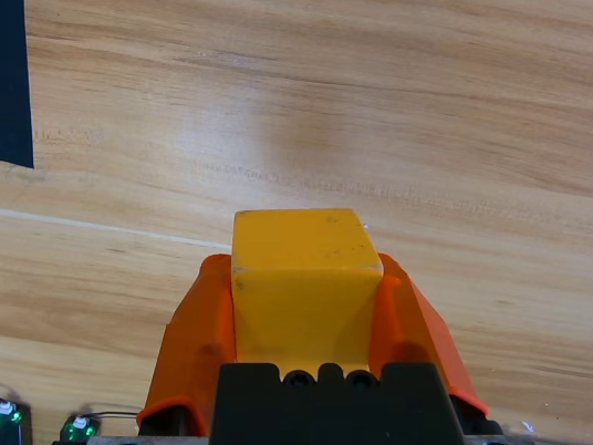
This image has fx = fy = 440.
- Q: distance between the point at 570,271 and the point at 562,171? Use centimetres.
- Somewhere around 6.5 centimetres.
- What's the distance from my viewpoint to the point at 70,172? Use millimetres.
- Around 235 millimetres.
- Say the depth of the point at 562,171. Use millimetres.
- It's roughly 238 millimetres from the lens.
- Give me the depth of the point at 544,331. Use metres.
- I'd say 0.276 metres.
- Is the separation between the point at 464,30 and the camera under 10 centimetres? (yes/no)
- no
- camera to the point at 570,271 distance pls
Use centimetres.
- The point at 570,271 sits about 26.1 centimetres away.
